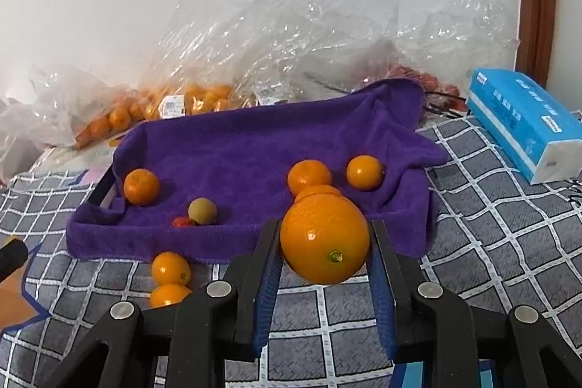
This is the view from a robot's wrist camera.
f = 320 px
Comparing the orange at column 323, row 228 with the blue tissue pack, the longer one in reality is the blue tissue pack.
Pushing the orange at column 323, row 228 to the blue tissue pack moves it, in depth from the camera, farther
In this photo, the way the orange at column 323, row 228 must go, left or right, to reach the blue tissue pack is right.
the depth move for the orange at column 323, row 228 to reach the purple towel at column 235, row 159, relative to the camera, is farther
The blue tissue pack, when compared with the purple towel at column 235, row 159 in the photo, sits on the right.
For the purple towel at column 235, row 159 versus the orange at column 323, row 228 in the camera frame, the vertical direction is up.
